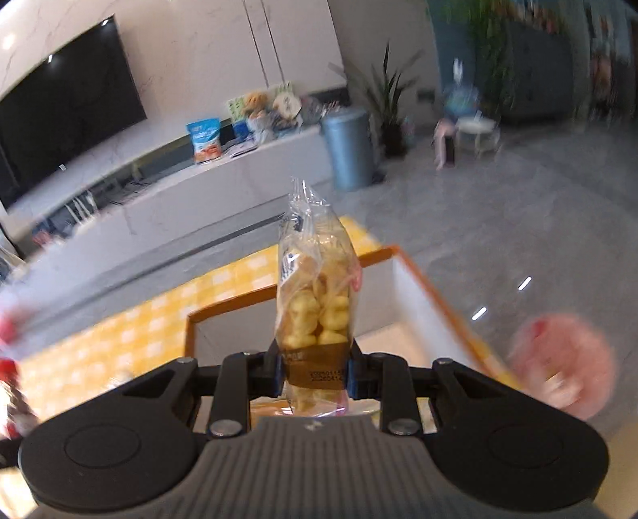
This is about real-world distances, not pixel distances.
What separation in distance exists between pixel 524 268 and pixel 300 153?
3.927 feet

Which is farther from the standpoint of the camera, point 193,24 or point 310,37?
point 310,37

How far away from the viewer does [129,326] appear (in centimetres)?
46.3

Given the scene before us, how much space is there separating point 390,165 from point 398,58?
0.757 metres

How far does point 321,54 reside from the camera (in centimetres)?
148.7

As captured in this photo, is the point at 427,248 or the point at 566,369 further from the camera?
the point at 427,248

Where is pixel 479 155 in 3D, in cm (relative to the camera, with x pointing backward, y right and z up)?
(-159.4, 98.1, 64.0)

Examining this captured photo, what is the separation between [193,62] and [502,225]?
172.1 cm

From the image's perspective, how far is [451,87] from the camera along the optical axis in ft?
5.646

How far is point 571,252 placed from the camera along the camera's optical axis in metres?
0.857

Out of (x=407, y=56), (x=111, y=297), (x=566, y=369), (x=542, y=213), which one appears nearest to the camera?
(x=566, y=369)

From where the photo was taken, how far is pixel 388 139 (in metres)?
1.700

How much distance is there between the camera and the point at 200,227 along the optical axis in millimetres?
1564

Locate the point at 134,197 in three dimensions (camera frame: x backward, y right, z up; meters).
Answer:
(-1.452, -1.030, 0.357)

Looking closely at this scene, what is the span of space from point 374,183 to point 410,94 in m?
0.816

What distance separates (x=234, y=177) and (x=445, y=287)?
1.146 meters

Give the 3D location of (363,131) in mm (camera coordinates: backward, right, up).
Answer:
(-1382, 217, 627)

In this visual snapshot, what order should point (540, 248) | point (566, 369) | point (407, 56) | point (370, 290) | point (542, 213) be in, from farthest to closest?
point (407, 56) → point (542, 213) → point (540, 248) → point (566, 369) → point (370, 290)

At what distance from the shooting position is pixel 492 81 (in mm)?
1675

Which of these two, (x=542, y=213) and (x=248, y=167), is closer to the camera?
(x=542, y=213)

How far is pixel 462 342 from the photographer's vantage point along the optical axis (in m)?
0.216

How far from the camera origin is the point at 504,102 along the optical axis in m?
1.713

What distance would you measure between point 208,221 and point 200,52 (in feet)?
3.181
